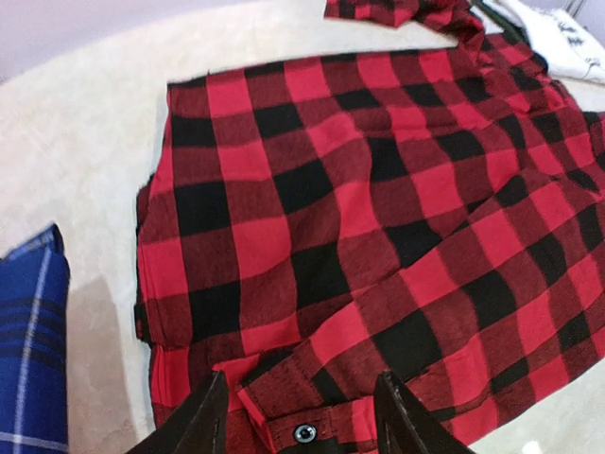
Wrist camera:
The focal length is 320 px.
Query: Going by the picture from the wrist, should the gripper shift up or shift down to point at the dark button near (305, 432)? Reply in plain English.
Result: Shift down, then it points at the dark button near (305, 432).
Query: Right or left: which way to slide the gripper toward the plaid shirt near (355, 217)? Reply in plain English.
Result: Easy: right.
Query: Please report the distance between the fingertips and the plaid cloth near (34, 271). Reply in plain English.
Result: 14.6 cm in a straight line.
Query: Robot, how far forward along the approach axis is the plaid shirt near (355, 217) from your fingertips? Reply in plain English.
Result: About 15.2 cm.
Query: How far to go forward till I'm level with the dark button near (305, 432)? Reply in plain English.
Result: About 3.4 cm along the axis.
Query: Relative to my fingertips, how far to the side is the dark button near (305, 432)? Reply in plain English.
Result: 0.3 cm to the right, approximately.
